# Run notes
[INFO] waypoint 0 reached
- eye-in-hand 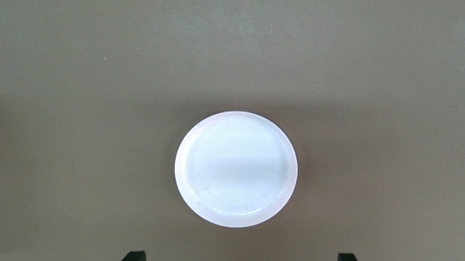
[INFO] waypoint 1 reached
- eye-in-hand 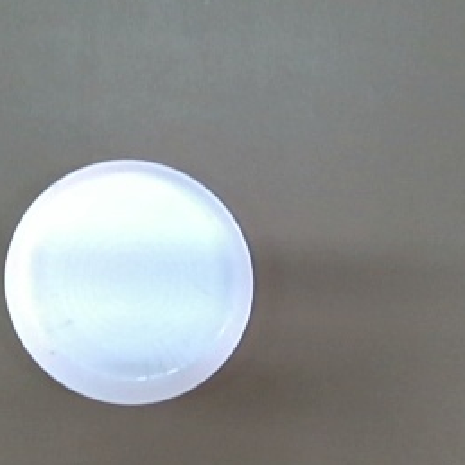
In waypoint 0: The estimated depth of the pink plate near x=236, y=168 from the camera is 506 mm.
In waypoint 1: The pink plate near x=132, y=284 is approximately 186 mm in width.
